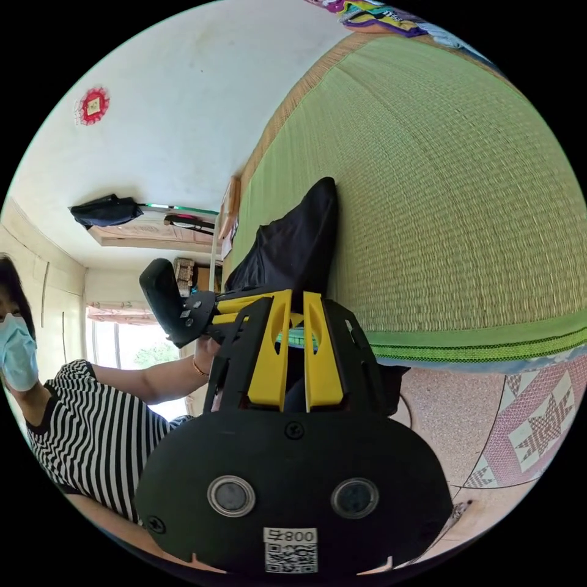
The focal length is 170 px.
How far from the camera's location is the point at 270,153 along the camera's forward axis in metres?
0.598

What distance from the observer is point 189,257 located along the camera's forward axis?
2.464 m

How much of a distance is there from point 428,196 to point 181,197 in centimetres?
183.8

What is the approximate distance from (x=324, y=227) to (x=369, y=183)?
4.14 inches

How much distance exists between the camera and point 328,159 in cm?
30.3

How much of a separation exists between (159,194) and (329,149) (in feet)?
5.503

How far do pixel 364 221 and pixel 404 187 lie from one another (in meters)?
0.079

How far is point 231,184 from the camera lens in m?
1.044

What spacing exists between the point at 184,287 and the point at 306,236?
2774mm

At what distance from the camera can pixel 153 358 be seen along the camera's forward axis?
2.758 m

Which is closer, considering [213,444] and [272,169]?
[213,444]

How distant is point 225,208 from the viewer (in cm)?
112.3

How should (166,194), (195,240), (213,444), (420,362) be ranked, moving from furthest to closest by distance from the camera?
(195,240) → (166,194) → (420,362) → (213,444)

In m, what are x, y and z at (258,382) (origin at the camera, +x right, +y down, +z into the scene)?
(-0.015, 0.034, 0.065)

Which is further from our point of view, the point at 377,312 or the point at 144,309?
the point at 144,309

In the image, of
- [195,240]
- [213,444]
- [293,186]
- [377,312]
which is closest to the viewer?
[213,444]

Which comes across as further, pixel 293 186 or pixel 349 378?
pixel 293 186

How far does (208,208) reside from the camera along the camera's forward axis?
146.3 centimetres

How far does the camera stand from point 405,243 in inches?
7.20

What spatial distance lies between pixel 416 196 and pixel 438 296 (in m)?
0.128

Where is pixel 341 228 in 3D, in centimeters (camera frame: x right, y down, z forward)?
(7.9, -12.4, 27.6)

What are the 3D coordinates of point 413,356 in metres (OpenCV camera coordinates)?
(0.139, 0.066, 0.170)

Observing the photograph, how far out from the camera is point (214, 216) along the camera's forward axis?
1.542 meters
